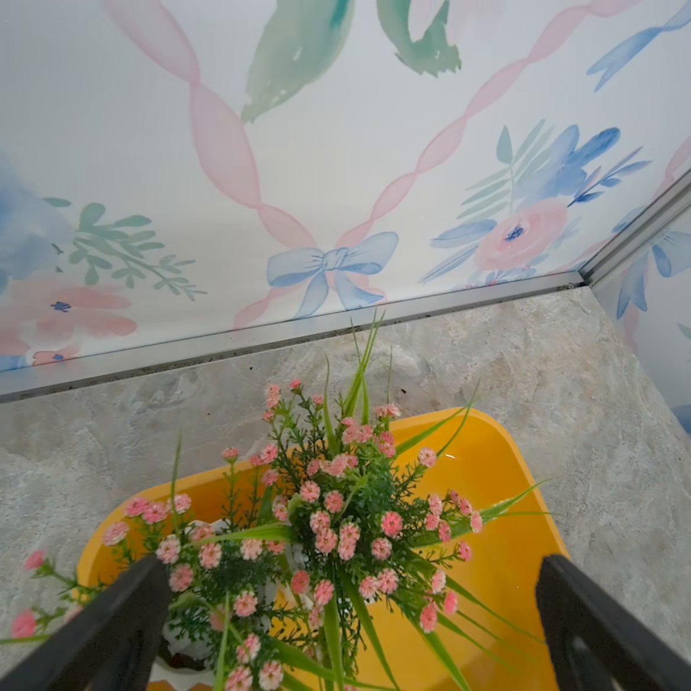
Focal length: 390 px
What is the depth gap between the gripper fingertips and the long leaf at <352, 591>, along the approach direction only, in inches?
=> Roughly 2.5 in ahead of the tips.
